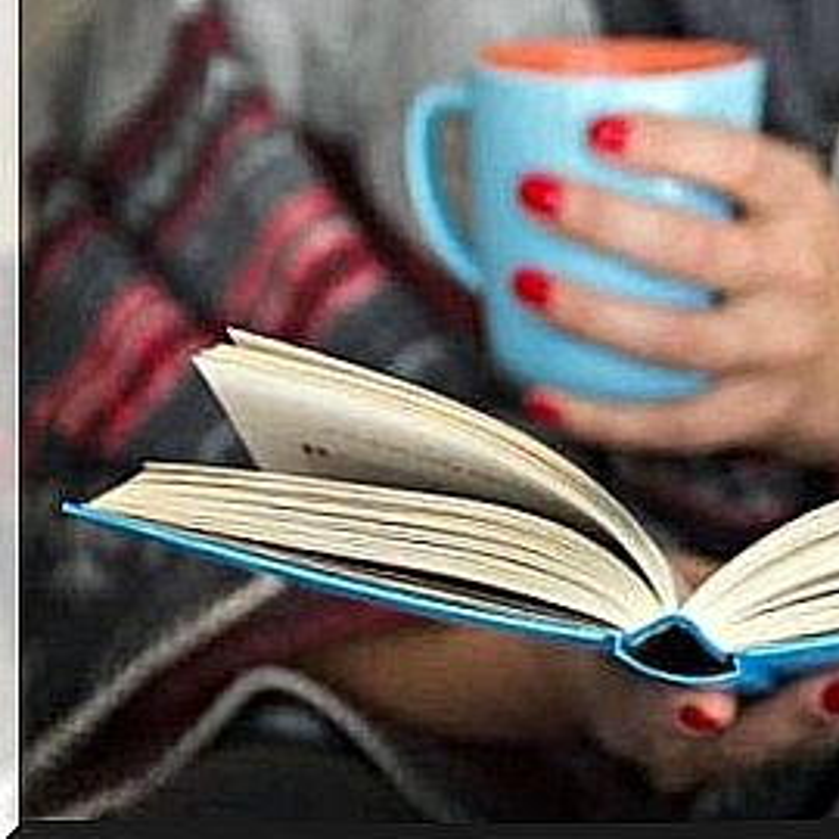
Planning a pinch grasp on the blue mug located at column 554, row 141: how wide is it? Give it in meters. Around 0.089 m
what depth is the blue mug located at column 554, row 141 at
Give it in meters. Around 1.077 m
